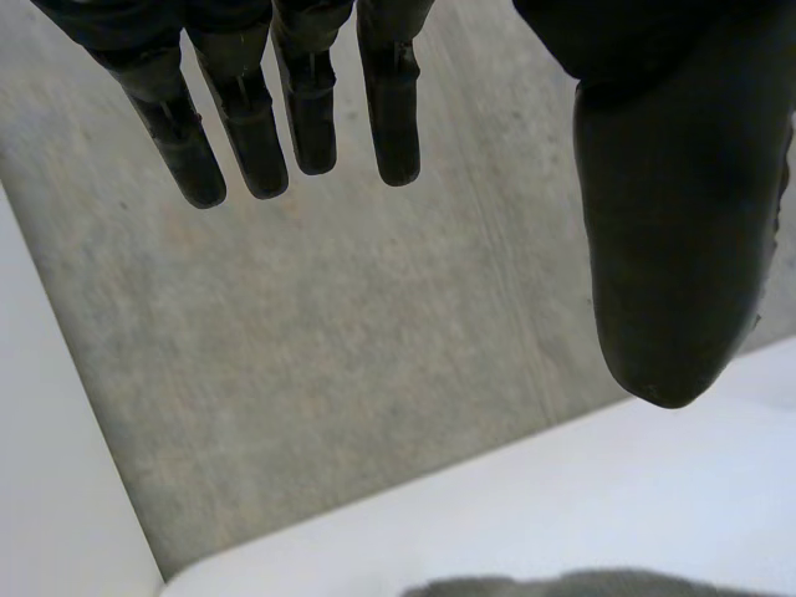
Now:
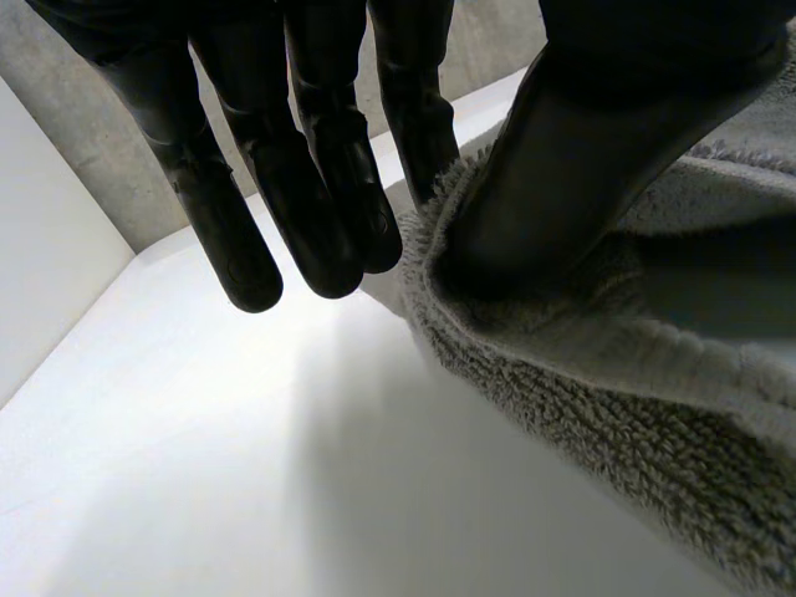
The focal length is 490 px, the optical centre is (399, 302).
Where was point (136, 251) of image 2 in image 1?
[165, 577]
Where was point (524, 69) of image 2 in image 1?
[600, 410]
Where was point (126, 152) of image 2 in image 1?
[184, 467]
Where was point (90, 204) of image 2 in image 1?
[131, 525]
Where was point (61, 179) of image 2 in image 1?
[110, 502]
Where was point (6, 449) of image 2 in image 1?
out of view
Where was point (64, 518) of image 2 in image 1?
out of view
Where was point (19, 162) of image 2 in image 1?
[74, 495]
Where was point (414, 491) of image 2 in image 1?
out of view
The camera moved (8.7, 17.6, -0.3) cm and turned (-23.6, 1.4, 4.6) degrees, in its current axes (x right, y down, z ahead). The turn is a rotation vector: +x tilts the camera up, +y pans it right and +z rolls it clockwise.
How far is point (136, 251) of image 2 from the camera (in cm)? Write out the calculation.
Same point in image 1: (165, 577)
Lens distortion: small
Corrected for the turn = (165, 577) rotated by (23.6, -1.4, -4.6) degrees = (194, 368)
Shift in y = 368 - 251 = 117 px
Pixels from centre = 368 - 302 = 66 px
Depth = (focal length × move down - pixels from centre × move ahead) / shift = (490 × 17.6 - 66 × (-0.3)) / 117 = (8624 - (-19.8)) / 117 = 8643.8 / 117 = 73.9 cm
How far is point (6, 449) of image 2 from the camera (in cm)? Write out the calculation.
Same point in image 1: out of view, so can't triangulate
Depth ≈ 33.6 cm
